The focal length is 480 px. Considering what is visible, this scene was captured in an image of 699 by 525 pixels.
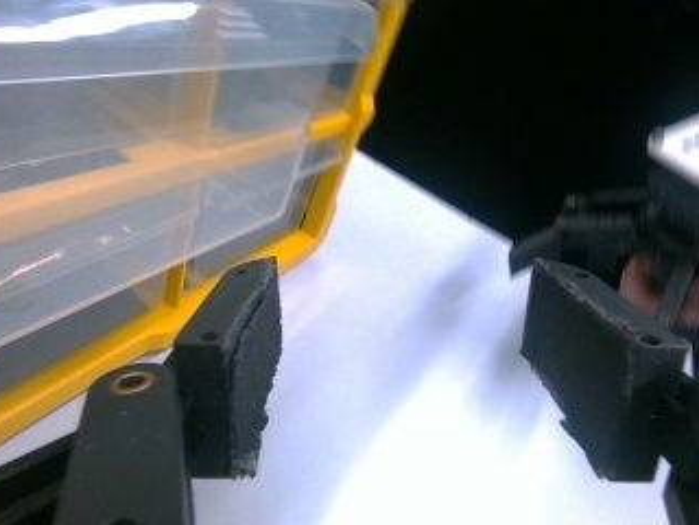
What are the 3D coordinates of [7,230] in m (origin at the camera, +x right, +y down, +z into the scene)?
(-0.108, -0.010, 0.153)

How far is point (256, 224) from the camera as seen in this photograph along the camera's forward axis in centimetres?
27.1

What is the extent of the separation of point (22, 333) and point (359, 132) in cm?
21.3

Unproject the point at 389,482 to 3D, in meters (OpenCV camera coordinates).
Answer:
(0.022, 0.117, 0.251)

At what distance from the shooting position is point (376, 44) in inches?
10.76

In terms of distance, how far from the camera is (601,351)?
76mm

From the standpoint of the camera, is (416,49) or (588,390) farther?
(416,49)

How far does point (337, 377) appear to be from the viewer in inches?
11.56

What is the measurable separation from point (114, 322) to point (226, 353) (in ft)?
0.626

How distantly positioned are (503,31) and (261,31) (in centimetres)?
76.1

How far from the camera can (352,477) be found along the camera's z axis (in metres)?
0.247

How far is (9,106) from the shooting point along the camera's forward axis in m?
0.136

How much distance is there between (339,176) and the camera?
1.064 ft

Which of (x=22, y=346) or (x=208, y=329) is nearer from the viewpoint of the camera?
(x=208, y=329)

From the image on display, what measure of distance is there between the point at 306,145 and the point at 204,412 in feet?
0.722

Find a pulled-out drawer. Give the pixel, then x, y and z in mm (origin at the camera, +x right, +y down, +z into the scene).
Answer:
(121, 121), at (-79, -49, 167)

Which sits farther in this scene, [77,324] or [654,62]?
[654,62]

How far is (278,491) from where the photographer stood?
22.9cm
